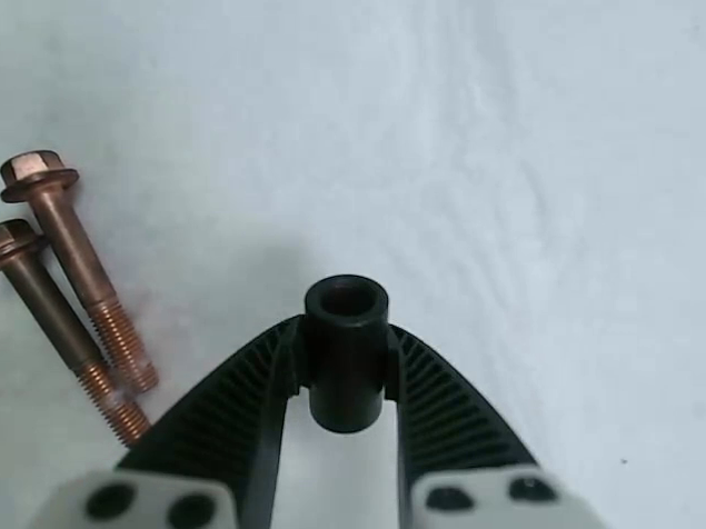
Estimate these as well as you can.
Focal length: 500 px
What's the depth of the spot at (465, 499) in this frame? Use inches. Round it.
Somewhere near 3 in.
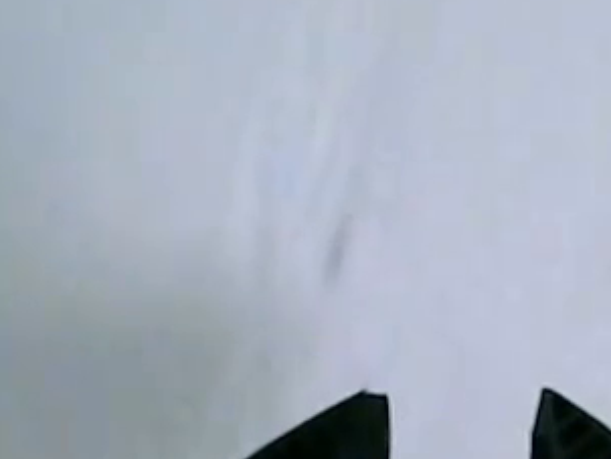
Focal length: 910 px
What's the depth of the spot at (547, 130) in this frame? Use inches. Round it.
Somewhere near 10 in.
